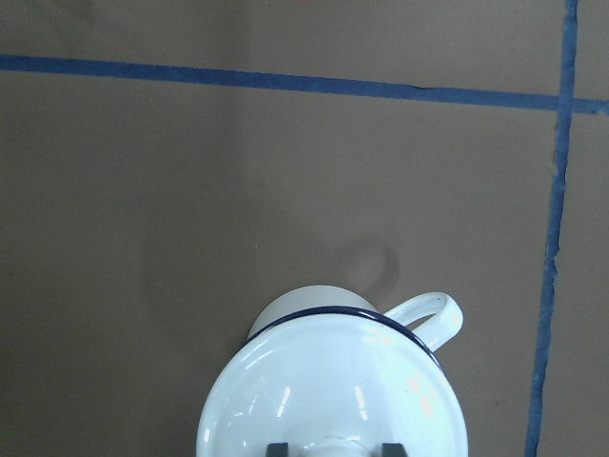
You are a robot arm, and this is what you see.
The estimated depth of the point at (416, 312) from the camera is 25.7 cm.
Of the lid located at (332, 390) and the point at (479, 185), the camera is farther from the point at (479, 185).
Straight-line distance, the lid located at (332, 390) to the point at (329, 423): 1.1 cm.
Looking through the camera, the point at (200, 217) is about 28.4 cm away.
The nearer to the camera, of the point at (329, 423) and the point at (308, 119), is the point at (329, 423).
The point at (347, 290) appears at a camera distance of 28.7 cm.
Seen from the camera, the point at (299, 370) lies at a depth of 16.8 cm.
